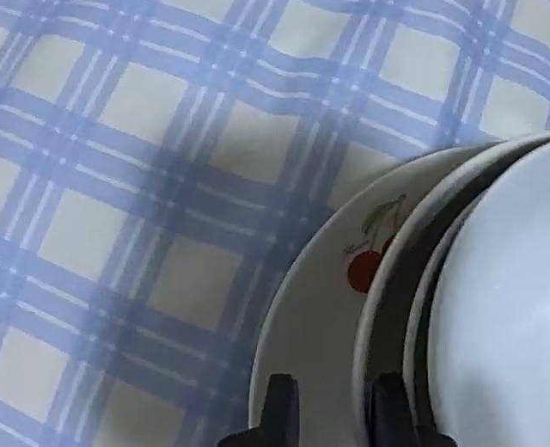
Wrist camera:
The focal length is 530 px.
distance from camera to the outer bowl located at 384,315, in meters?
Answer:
I'd say 0.119 m.
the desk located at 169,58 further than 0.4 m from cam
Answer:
no
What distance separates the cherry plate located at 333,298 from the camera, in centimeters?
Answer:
The cherry plate located at 333,298 sits about 15.8 cm away.
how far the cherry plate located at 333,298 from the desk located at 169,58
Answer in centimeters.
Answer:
Around 12.1 cm, point to point.
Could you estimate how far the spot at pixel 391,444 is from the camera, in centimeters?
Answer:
It's roughly 9.0 cm from the lens.
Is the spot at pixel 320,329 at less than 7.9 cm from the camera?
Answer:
no
